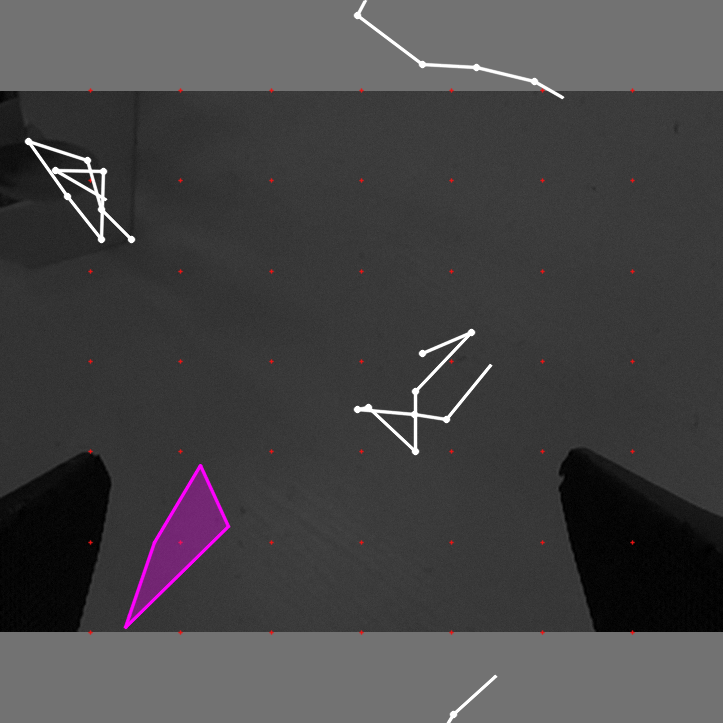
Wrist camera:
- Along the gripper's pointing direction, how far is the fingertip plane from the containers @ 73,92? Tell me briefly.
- Along the gripper's pointing direction, the containers @ 73,92 lies ahead of the fingertips by 0.302 metres.
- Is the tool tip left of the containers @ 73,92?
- no
